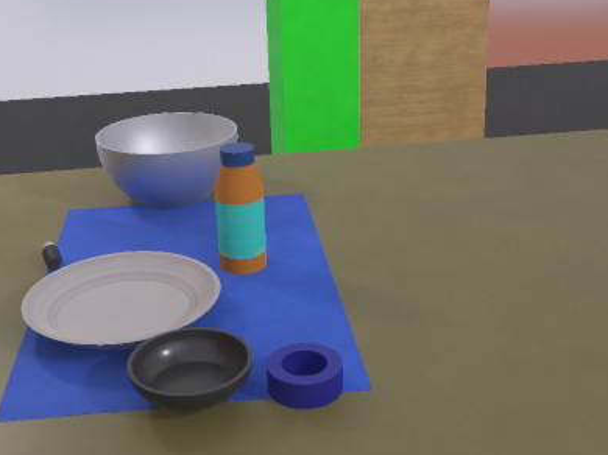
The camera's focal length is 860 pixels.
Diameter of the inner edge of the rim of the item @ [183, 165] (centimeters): 14.9
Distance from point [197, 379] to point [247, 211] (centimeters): 18.5
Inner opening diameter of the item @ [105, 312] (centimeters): 14.9
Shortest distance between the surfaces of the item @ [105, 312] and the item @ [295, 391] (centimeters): 7.3
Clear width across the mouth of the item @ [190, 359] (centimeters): 7.9
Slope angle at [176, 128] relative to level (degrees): 80
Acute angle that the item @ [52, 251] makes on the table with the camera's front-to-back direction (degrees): 23
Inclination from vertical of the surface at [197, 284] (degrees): 53
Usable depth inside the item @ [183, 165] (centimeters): 6.8
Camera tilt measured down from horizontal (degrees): 23
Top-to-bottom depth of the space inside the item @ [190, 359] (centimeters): 1.9
